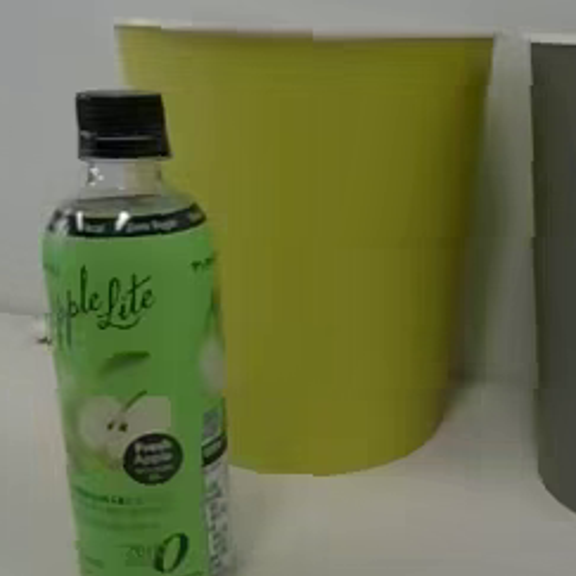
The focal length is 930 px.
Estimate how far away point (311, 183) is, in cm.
43.0
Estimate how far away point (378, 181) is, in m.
0.439
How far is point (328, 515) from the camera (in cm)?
46.7
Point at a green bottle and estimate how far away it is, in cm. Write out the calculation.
Position in the image: (131, 285)
Endpoints: (55, 366), (220, 351)
Span in the image = √((220 - 55)² + (366 - 351)²) = 166 px
True span ≈ 5.9 cm
Depth = focal length · true span / span in the image = 930 · 5.9 / 166 = 33.1 cm
